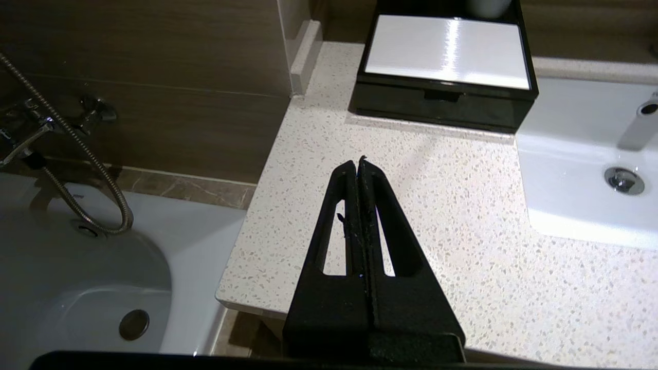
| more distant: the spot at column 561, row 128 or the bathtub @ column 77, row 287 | bathtub @ column 77, row 287 |
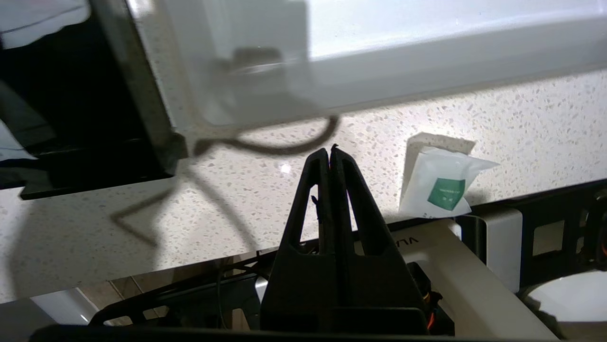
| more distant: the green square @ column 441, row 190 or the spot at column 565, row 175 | spot at column 565, row 175 |
